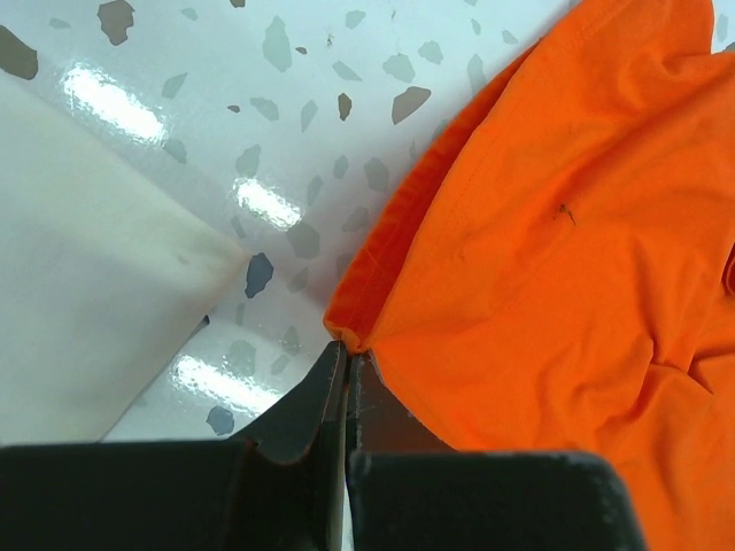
What depth does the camera see the point at (292, 251) at? (Unit: mm) No need to be exact. Tell me briefly.
Answer:
218 millimetres from the camera.
Please compute the straight-line distance between the point at (613, 84) and the point at (520, 202). (Unit: mm) No need to be exact. Tell me briefly.
Answer:
Best guess: 100 millimetres.
Please report the distance between the lens and the point at (455, 290). (Unit: mm) No need to be exact. Tell me briefly.
Answer:
Depth: 238 millimetres.
Is the camera more than 150 millimetres away from the point at (613, 84)? Answer yes or no.
Answer:
yes
Estimate the real-world distance between the point at (102, 53) and the point at (455, 290). (Unit: mm) No need to be exact. Tell me briefly.
Answer:
Approximately 188 millimetres.
How far is it from the point at (525, 434) over to the point at (292, 251)? (Unit: mm) No need to be exact. Answer in a sentence.
Answer:
The distance is about 185 millimetres.
Which is the far one, the point at (520, 202) or the point at (102, 53)? Answer in a sentence.
Answer:
The point at (520, 202) lies farther out.
Say which is more distant from the camera: the point at (525, 434) or the point at (419, 403). Answer in a sentence.
Answer:
The point at (525, 434) is the more distant one.
